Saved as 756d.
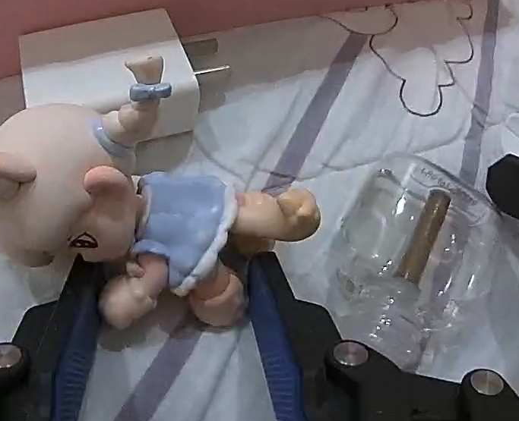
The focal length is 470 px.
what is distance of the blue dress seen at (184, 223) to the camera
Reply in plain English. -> Around 10.8 centimeters.
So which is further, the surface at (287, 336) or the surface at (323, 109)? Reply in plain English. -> The surface at (323, 109) lies farther out.
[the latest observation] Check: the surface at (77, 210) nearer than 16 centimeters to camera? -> yes
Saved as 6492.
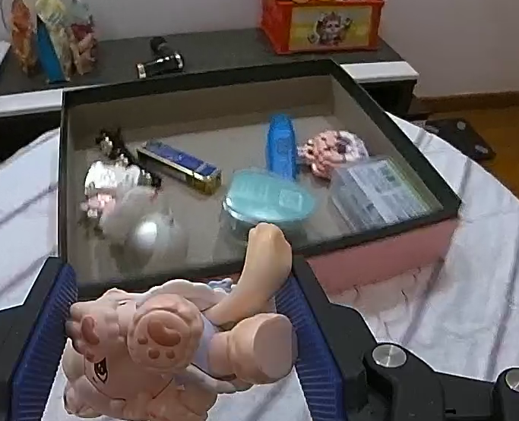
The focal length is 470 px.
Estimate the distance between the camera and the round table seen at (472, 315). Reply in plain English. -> It's roughly 31.8 centimeters from the lens.
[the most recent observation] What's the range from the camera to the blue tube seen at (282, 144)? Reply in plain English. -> Its depth is about 42.1 centimeters.
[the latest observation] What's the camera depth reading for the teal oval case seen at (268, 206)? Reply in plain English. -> 33.8 centimeters.
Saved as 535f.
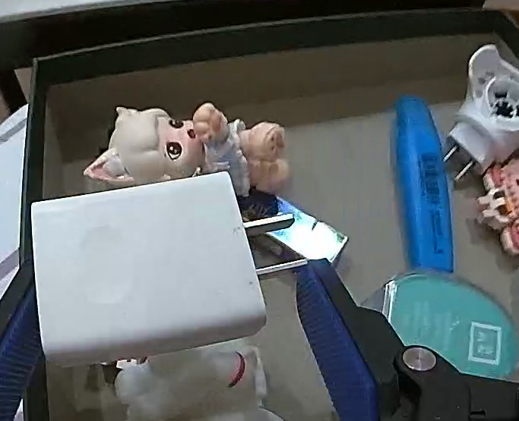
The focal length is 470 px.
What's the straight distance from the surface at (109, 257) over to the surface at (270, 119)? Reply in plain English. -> That's roughly 17.1 centimeters.
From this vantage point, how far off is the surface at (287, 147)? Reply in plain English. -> It's roughly 24.8 centimeters from the lens.
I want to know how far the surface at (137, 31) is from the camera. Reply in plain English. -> Close to 89.1 centimeters.
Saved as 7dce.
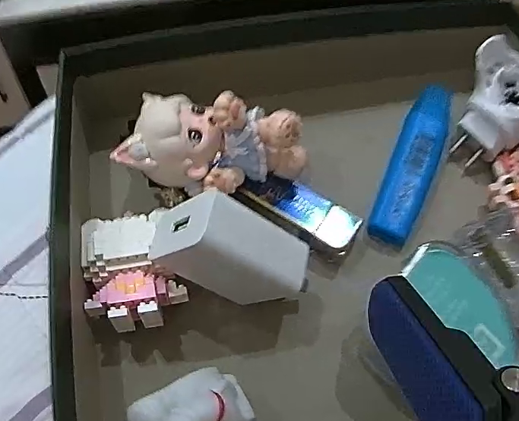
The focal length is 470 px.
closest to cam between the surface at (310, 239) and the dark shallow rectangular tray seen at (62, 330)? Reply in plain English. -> The nearer one is the dark shallow rectangular tray seen at (62, 330).
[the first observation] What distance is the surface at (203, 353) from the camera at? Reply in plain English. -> The camera is 11.5 centimeters from the surface at (203, 353).
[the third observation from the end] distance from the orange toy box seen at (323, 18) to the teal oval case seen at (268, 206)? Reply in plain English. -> approx 105.1 centimeters
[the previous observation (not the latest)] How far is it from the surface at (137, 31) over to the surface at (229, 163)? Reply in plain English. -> roughly 81.5 centimeters
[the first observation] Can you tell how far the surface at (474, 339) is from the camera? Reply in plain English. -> 13.1 centimeters.
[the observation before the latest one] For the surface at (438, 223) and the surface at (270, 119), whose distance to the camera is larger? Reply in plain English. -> The surface at (270, 119) is deeper.
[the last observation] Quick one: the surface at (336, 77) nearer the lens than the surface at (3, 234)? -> no
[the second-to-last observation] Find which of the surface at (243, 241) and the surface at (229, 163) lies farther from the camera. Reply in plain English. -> The surface at (229, 163) is more distant.
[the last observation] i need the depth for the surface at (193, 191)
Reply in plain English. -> It's about 20.5 centimeters away.
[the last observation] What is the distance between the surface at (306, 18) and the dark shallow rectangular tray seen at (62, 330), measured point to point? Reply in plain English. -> About 19.0 centimeters.
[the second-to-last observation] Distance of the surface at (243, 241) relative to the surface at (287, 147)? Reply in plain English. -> Best guess: 14.9 centimeters.
